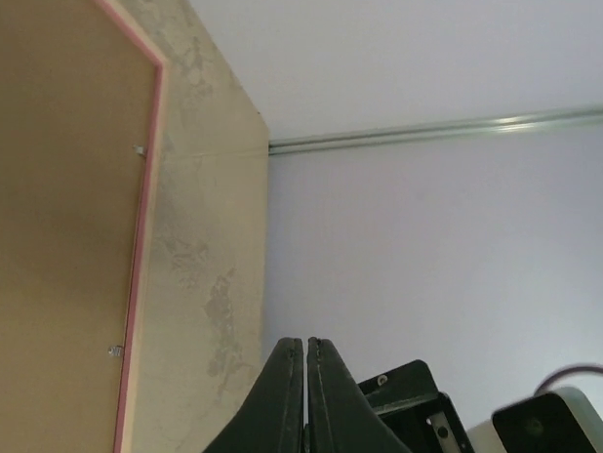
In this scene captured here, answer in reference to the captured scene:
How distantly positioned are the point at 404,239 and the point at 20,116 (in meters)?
0.689

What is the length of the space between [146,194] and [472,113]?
69.4cm

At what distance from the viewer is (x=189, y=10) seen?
53.3 cm

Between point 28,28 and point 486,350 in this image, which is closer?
point 28,28

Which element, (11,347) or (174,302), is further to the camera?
(174,302)

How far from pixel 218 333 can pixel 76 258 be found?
29.6 cm

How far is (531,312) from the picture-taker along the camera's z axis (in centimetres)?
71.9

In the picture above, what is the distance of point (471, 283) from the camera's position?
75.5 cm

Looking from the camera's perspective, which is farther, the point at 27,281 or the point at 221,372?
the point at 221,372

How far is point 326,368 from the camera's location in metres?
0.073

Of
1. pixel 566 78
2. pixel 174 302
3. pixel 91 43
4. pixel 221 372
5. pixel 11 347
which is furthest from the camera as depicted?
pixel 566 78

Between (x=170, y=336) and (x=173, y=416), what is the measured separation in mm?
93

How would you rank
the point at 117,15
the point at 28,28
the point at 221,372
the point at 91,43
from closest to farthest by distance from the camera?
the point at 28,28 < the point at 91,43 < the point at 117,15 < the point at 221,372

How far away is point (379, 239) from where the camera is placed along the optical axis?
81.7 cm

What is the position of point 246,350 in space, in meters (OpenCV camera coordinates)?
(-0.097, 0.218, 0.669)

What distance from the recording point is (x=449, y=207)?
803 millimetres

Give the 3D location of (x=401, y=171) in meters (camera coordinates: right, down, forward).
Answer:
(0.222, -0.122, 0.847)

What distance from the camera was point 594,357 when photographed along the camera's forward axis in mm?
679

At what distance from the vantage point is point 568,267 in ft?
2.381

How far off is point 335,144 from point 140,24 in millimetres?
532

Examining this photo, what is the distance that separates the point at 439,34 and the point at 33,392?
666mm

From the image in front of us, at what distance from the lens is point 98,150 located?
33.8 centimetres

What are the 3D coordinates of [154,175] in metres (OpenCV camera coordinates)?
(-0.156, -0.054, 0.404)
